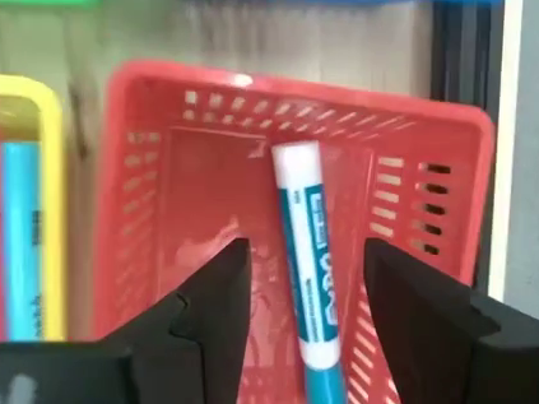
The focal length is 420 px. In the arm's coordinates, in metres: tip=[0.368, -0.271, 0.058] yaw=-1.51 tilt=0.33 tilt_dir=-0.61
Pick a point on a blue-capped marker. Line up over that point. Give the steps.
Blue-capped marker: at (307, 266)
Spot straight below the gripper: (260, 210)
Error right in the image ≈ 0.014 m
Error up in the image ≈ -0.018 m
Image right, in the arm's axes = (cos(yaw), sin(yaw)) = (cos(-1.51), sin(-1.51)) = (0.061, -0.998)
Image up, in the arm's axes = (-sin(yaw), cos(yaw)) = (0.998, 0.061)
Move = error right * image right + error up * image up = 0.014 * (0.061, -0.998) + (-0.018) * (0.998, 0.061) = (-0.017, -0.015) m
Goal = tip + move = (0.368, -0.271) + (-0.017, -0.015) = (0.351, -0.286) m
Length of the move = sqrt((-0.017)^2 + (-0.015)^2) = 0.023 m
Lined up already (within 0.02 m)? 0.023 >= 0.02, so no
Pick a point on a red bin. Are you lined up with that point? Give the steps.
Red bin: at (165, 140)
Spot straight below the gripper: (260, 210)
Error right in the image ≈ -0.037 m
Error up in the image ≈ 0.029 m
Image right, in the arm's axes = (cos(yaw), sin(yaw)) = (cos(-1.51), sin(-1.51)) = (0.061, -0.998)
Image up, in the arm's axes = (-sin(yaw), cos(yaw)) = (0.998, 0.061)
Move = error right * image right + error up * image up = -0.037 * (0.061, -0.998) + 0.029 * (0.998, 0.061) = (0.027, 0.039) m
Goal = tip + move = (0.368, -0.271) + (0.027, 0.039) = (0.395, -0.232) m
Length of the move = sqrt(0.027^2 + 0.039^2) = 0.047 m
Lined up (within 0.02 m)? 0.047 >= 0.02, so no
